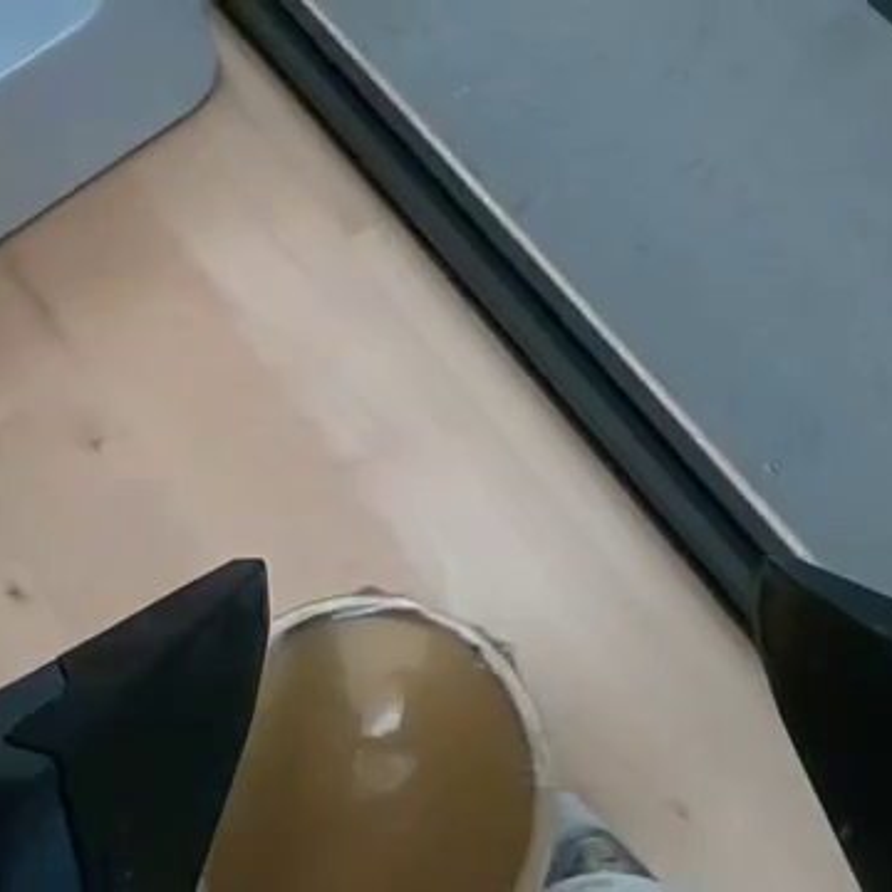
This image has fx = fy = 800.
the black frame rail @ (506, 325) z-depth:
24.7 cm
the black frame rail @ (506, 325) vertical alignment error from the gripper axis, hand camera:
0.4 cm up
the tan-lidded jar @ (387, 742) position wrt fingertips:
1.8 cm left, 2.9 cm down, 0.3 cm forward
